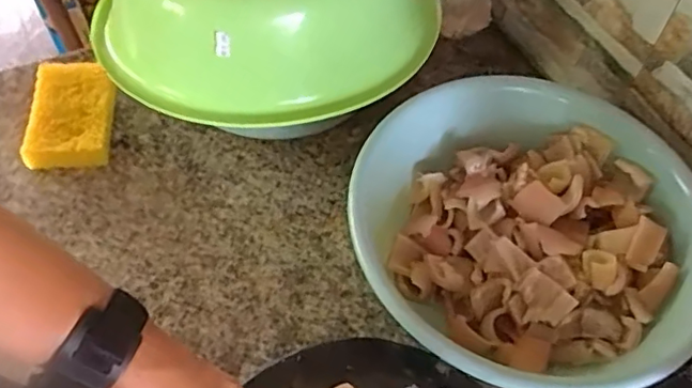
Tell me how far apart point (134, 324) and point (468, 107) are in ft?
1.216

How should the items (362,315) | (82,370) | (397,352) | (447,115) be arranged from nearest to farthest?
(82,370), (397,352), (362,315), (447,115)

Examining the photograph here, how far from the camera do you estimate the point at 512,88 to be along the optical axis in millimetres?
591

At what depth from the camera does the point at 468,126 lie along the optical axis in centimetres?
60.2

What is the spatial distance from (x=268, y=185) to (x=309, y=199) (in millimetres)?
43

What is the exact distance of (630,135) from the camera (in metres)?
0.556

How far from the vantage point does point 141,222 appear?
586mm

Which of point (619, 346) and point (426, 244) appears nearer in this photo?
point (619, 346)

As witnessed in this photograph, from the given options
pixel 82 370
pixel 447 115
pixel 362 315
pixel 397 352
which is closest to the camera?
pixel 82 370

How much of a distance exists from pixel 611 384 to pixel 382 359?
166 millimetres

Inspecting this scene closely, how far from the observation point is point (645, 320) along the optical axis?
1.616ft

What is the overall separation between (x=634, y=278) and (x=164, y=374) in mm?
375

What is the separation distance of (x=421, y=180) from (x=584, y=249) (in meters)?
0.159

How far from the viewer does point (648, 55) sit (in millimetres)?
567

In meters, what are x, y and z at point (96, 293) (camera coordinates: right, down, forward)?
(-0.144, 0.058, 0.364)

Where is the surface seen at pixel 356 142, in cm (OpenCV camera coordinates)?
(1.2, -5.5, 66.5)

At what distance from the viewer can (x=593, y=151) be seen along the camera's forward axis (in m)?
0.569

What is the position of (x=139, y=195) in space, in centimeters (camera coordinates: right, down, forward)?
(-19.8, 0.1, 60.4)

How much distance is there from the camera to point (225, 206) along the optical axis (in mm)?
602

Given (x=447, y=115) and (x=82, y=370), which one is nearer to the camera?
(x=82, y=370)

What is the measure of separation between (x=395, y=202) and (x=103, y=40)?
31.6 centimetres

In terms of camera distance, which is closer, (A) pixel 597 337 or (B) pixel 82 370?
(B) pixel 82 370

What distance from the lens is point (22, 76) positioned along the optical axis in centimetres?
68.3
